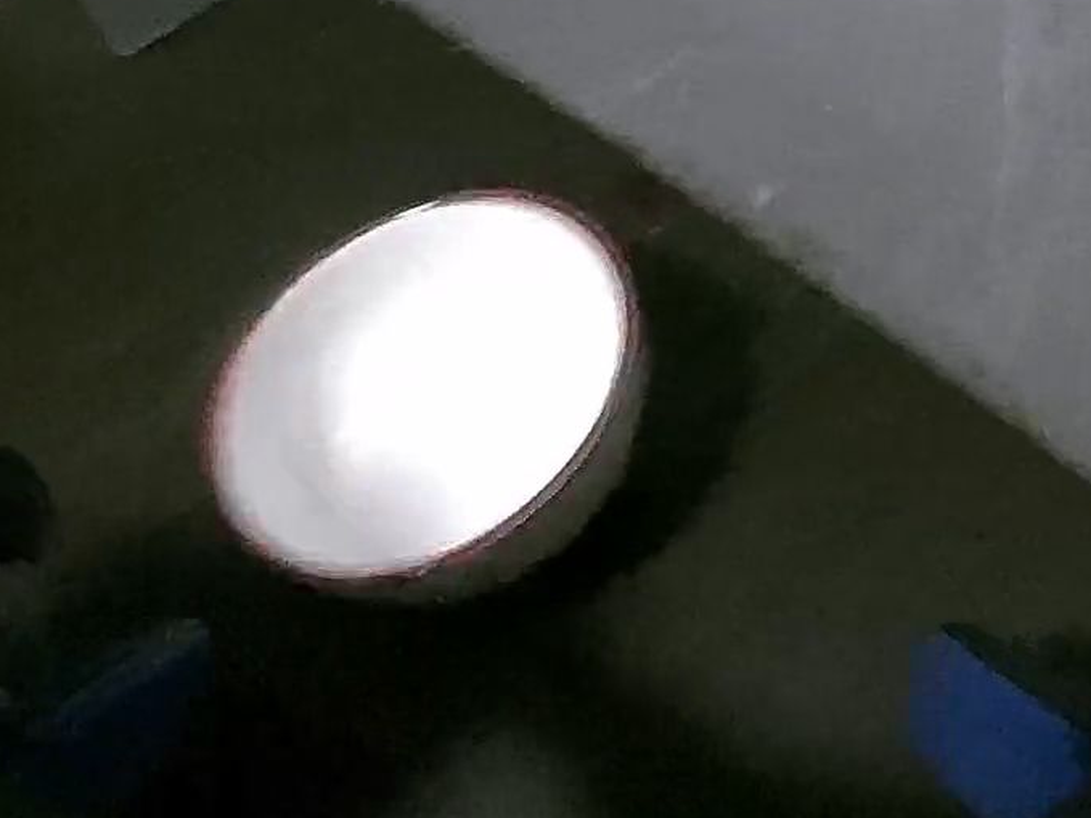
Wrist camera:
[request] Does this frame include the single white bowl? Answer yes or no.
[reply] yes
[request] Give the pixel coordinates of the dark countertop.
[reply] (37, 261)
